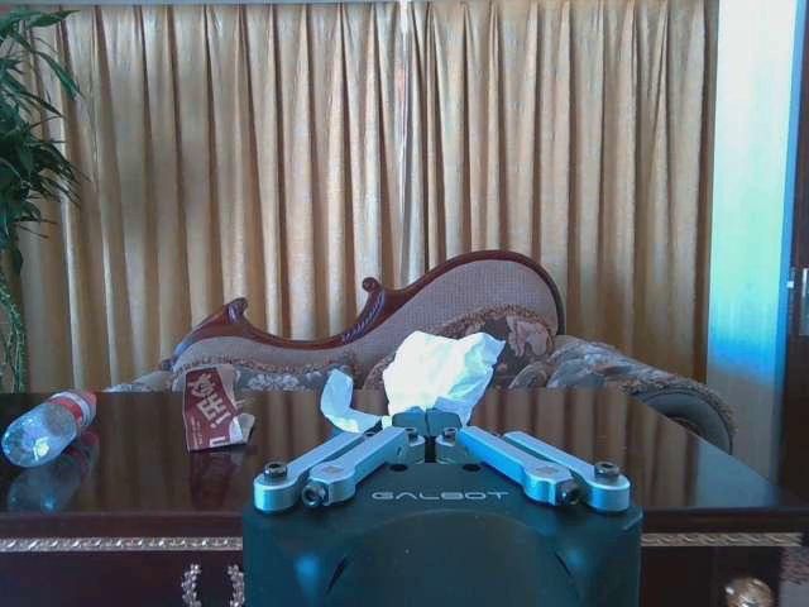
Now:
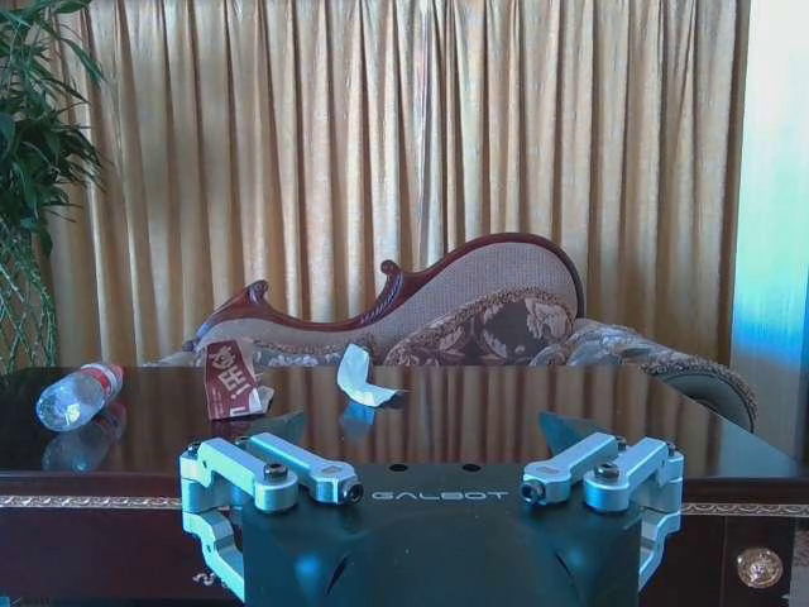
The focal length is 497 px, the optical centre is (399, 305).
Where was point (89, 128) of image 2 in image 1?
[63, 142]
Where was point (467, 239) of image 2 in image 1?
[448, 256]
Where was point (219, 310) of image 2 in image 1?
[197, 328]
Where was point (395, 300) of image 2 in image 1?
[376, 318]
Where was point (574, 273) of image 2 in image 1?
[554, 290]
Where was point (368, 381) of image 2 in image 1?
[351, 406]
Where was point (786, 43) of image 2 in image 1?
[752, 70]
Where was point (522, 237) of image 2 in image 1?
[503, 254]
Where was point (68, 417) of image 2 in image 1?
[37, 452]
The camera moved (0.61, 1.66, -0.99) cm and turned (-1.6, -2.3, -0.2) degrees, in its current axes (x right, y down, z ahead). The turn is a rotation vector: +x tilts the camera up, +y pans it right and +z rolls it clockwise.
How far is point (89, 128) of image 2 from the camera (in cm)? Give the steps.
In image 1: (63, 142)
Lens distortion: small
Corrected for the turn = (63, 142) rotated by (1.6, 2.3, 0.2) degrees = (89, 130)
Disparity in y = 130 - 128 = 2 px, too small to triangulate
Depth by eye: about 257.6 cm
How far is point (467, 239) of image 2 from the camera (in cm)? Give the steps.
In image 1: (448, 256)
Lens distortion: small
Corrected for the turn = (448, 256) rotated by (1.6, 2.3, 0.2) degrees = (469, 242)
Disparity in y = 242 - 239 = 3 px, too small to triangulate
Depth by eye: about 263.3 cm
